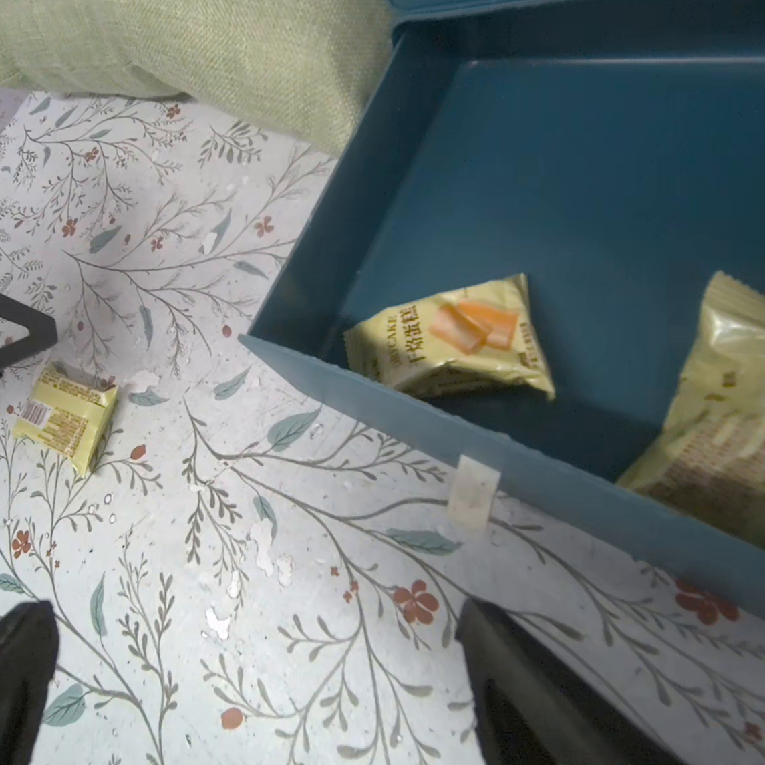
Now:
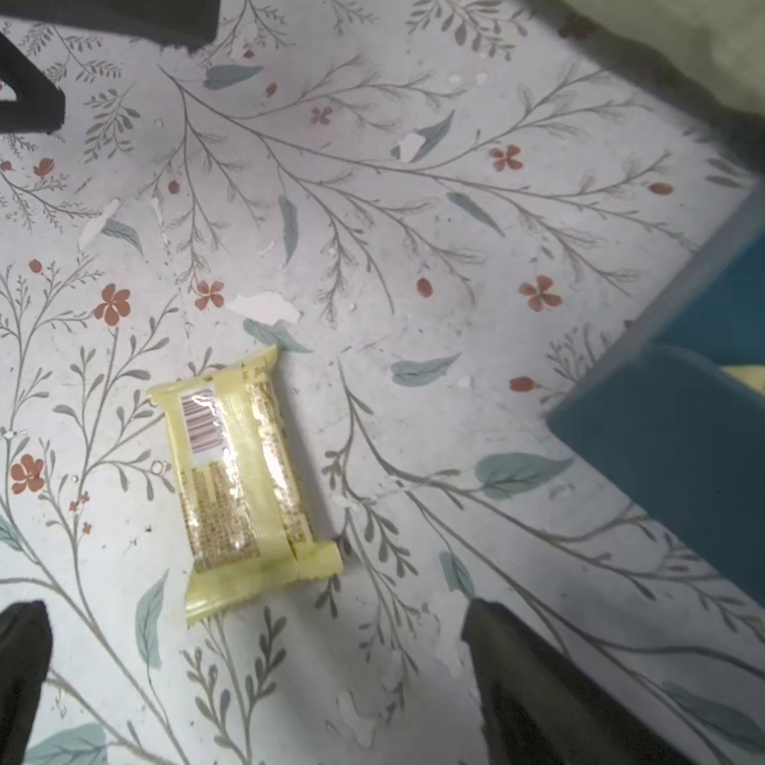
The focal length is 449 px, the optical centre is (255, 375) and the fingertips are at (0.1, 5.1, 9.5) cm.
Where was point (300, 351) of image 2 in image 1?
[162, 401]
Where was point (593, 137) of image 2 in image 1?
[312, 191]
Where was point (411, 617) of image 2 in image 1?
[241, 546]
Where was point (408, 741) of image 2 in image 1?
[248, 625]
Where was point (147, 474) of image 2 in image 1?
[86, 516]
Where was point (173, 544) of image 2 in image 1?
[105, 554]
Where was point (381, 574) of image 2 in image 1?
[221, 526]
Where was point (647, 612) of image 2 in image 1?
[373, 489]
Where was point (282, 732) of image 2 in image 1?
[178, 648]
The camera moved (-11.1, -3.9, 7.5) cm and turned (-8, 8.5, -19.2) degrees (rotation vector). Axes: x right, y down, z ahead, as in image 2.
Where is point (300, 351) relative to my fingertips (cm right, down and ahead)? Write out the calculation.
Same point in image 1: (162, 401)
Lens distortion: small
With the camera's turn undone = (162, 401) rotated by (8, -8.5, 19.2) degrees = (97, 294)
Shift in x = 97 - 300 = -203 px
Pixels from centre = 97 - 255 = -158 px
Depth = (focal length * move right - pixels from centre * move ahead) / shift = (449 * (-11.1) - (-158) * 7.5) / (-203) = (-4983.9 - (-1185)) / (-203) = -3798.9 / (-203) = 18.7 cm
Right of the camera = (x - centre x) * depth / focal length = (300 - 255) * 18.7 / 449 = 1.9 cm
Down from the camera = (y - centre y) * depth / focal length = (351 - 375) * 18.7 / 449 = -1.0 cm
From the fingertips = (right, down, depth) - fingertips = (1.9, -1.0, 18.7) - (0.1, 5.1, 9.5) = (1.8, -6.1, 9.2) cm
If I closed now, would that point be between the fingertips? no
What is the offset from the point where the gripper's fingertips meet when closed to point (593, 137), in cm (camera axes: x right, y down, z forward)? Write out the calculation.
Same point in image 1: (312, 191)
Lens distortion: small
With the camera's turn undone = (312, 191) rotated by (8, -8.5, 19.2) degrees = (318, 138)
Shift in x = 318 - 593 = -275 px
Pixels from centre = 318 - 255 = 63 px
Depth = (focal length * move right - pixels from centre * move ahead) / shift = (449 * (-11.1) - 63 * 7.5) / (-275) = (-4983.9 - 472.5) / (-275) = -5456.4 / (-275) = 19.8 cm
Right of the camera ~ 15.0 cm
Down from the camera ~ -9.8 cm
From the fingertips = (right, down, depth) - fingertips = (15.0, -9.8, 19.8) - (0.1, 5.1, 9.5) = (14.9, -14.9, 10.3) cm
If I closed now, would that point be between the fingertips? no
